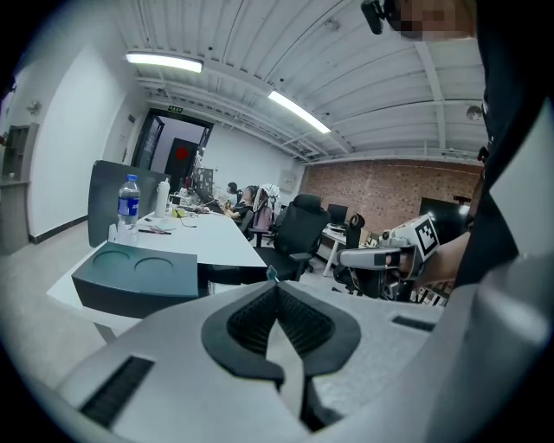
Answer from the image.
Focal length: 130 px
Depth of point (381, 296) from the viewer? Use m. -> About 0.17 m
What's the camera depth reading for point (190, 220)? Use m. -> About 0.77 m
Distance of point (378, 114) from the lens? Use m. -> About 1.49 m
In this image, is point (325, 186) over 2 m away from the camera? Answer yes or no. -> Yes
